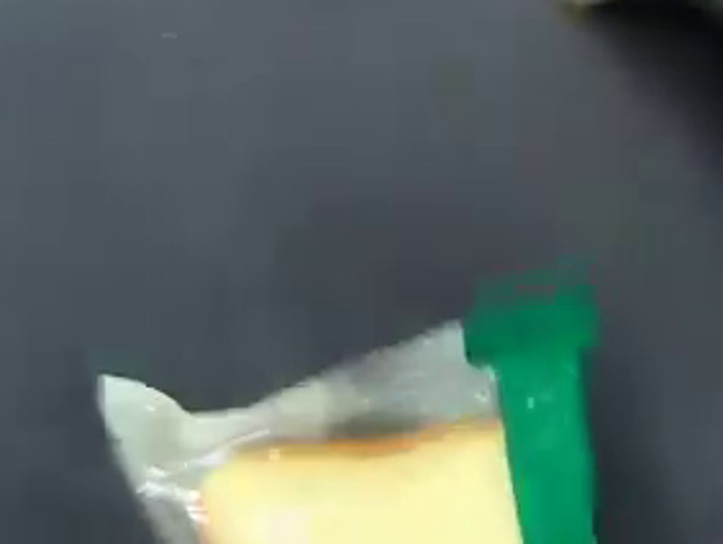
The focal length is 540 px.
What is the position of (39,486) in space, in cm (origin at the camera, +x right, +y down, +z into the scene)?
(-8.7, 5.0, 11.7)

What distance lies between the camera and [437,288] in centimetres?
14.1

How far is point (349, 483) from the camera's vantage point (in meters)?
0.09

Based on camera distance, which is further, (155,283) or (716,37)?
(716,37)

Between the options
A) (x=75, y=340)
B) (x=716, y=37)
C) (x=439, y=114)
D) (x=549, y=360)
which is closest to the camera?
(x=549, y=360)

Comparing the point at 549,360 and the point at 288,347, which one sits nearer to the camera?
the point at 549,360

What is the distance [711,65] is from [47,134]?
25.5 centimetres

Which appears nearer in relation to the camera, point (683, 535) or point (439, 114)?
point (683, 535)

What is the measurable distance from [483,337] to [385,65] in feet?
0.33

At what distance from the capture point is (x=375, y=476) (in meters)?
0.10

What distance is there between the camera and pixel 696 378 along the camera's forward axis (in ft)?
0.45

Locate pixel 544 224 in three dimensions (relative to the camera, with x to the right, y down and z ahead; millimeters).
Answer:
(52, -15, 150)

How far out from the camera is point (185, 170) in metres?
0.15

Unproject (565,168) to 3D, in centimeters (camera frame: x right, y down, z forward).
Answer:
(6.1, -3.4, 15.9)

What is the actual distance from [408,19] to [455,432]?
0.474 ft

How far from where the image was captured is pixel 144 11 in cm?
17.7

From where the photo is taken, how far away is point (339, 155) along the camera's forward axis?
0.15m

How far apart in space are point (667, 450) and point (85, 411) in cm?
15.8

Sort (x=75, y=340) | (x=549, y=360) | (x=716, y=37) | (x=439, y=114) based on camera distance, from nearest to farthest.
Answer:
(x=549, y=360) < (x=75, y=340) < (x=439, y=114) < (x=716, y=37)

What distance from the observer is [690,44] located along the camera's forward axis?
19.2 cm

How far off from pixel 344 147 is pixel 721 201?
130 mm

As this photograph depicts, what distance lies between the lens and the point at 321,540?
8.9cm

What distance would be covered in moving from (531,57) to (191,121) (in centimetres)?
11.4
